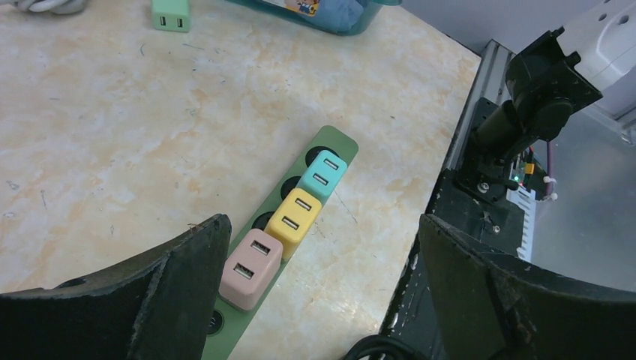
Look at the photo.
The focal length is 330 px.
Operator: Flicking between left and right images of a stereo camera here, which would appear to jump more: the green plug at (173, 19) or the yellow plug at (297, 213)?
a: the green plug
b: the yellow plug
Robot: b
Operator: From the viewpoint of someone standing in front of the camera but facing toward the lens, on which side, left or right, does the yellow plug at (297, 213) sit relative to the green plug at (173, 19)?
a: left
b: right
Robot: a
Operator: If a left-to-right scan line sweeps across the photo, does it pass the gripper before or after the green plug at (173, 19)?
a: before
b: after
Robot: b
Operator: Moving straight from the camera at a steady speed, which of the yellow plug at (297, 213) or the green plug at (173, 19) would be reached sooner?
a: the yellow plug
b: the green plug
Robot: a
